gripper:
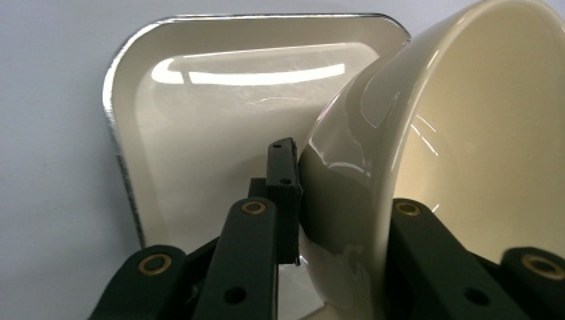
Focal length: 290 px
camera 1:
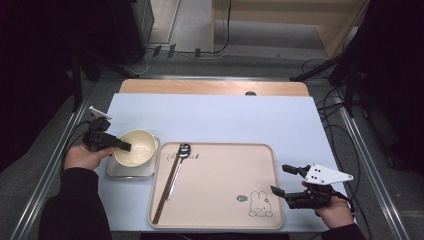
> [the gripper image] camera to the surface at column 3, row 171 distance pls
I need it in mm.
Somewhere near 95 millimeters.
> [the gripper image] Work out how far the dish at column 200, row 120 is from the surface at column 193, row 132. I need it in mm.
~6 millimeters
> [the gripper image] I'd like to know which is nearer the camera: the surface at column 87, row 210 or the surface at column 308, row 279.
Should be the surface at column 87, row 210.
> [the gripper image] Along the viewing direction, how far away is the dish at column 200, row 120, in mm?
121 millimeters or so.
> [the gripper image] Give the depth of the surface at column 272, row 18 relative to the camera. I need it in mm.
About 125 millimeters from the camera.
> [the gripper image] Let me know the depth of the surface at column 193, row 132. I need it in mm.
About 120 millimeters from the camera.
